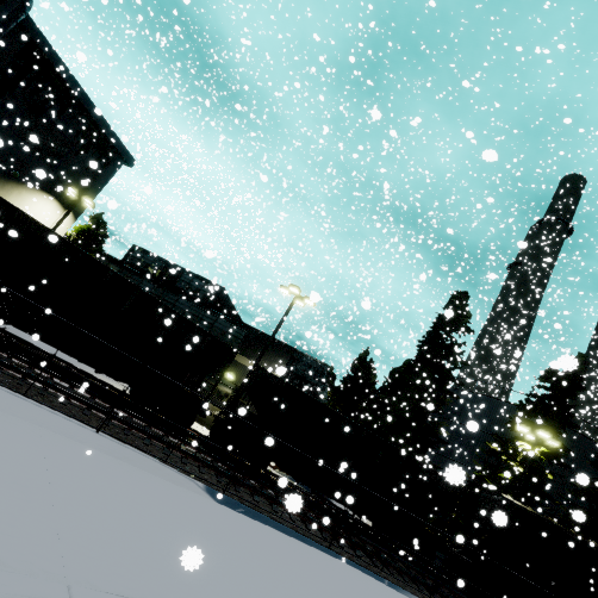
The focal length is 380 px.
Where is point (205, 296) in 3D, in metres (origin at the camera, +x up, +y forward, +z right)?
(0.08, 34.04, -8.20)

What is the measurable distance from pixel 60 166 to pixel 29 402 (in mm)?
26746

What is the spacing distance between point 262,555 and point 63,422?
5.94 m

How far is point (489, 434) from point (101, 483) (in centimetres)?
3066

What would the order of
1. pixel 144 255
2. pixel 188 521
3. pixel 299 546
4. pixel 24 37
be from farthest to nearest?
pixel 144 255 > pixel 24 37 > pixel 299 546 > pixel 188 521

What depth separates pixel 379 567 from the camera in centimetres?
1258

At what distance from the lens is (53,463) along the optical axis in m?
6.27

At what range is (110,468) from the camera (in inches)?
296

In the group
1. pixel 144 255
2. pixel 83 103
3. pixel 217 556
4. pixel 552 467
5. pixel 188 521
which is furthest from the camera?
pixel 144 255

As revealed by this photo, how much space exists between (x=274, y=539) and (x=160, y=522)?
3797 mm

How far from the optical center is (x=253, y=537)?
815 cm

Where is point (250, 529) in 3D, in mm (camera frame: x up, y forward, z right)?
(-5487, 8633, -1138)

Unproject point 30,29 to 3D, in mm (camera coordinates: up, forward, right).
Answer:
(16116, 25061, -16179)

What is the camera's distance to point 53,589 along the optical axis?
3.45 m

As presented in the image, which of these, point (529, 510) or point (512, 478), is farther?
point (512, 478)

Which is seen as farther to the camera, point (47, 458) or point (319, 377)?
point (319, 377)

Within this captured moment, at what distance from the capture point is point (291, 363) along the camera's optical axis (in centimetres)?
2770

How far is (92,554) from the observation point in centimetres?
435

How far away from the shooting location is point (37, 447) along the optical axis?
6619mm

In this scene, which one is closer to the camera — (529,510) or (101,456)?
(101,456)

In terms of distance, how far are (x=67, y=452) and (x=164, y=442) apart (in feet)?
16.6

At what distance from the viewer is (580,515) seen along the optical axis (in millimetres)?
5230

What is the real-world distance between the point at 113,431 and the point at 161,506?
15.8 feet
